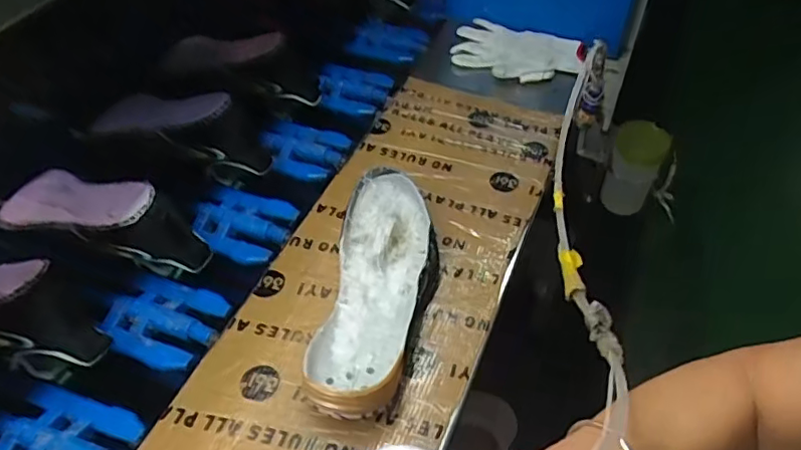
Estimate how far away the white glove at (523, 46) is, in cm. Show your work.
Edges: (456, 34), (582, 63)
Actual span ≈ 19.1 cm
Span in the image = √((582 - 456)² + (63 - 34)²) = 129 px
Focal length ≈ 590 px
Depth = focal length × actual span / span in the image = 590 × 19.1 / 129 = 87.4 cm
